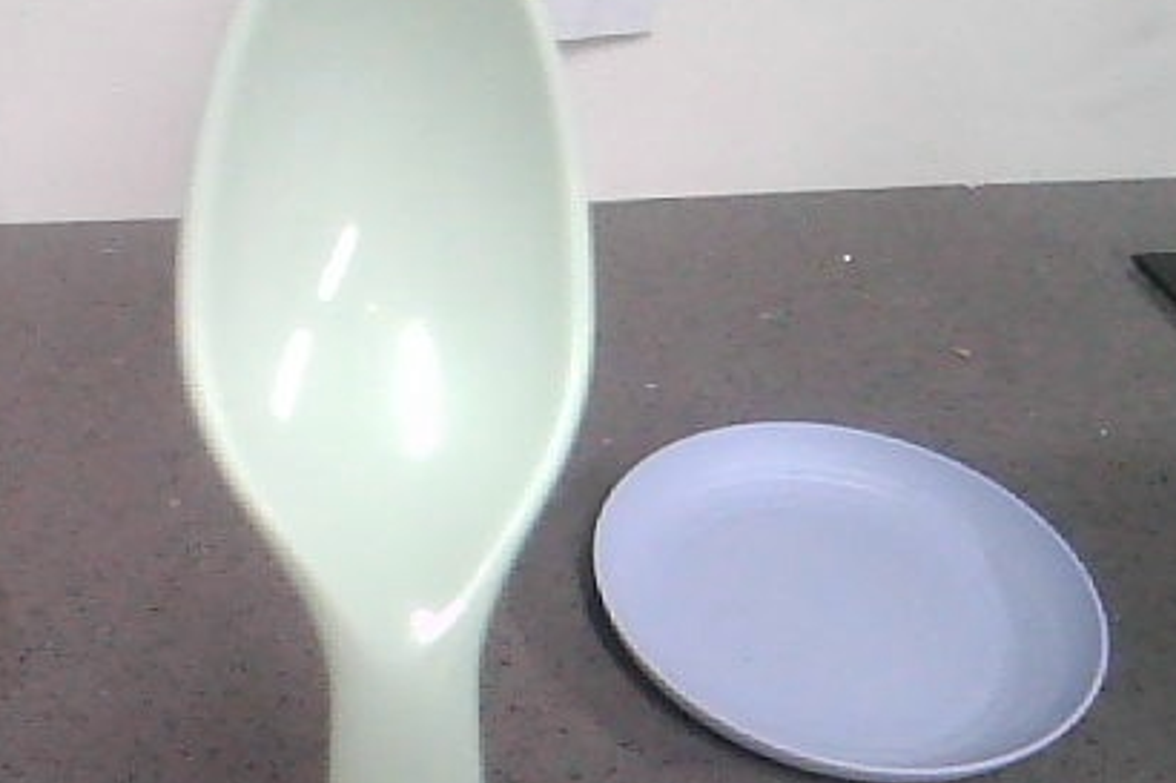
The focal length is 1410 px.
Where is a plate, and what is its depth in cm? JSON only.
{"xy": [830, 589], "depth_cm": 66.3}
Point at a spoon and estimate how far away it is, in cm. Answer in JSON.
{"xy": [385, 256], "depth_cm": 15.0}
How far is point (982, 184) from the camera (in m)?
0.966
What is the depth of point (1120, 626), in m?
0.661
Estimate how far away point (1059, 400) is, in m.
0.788
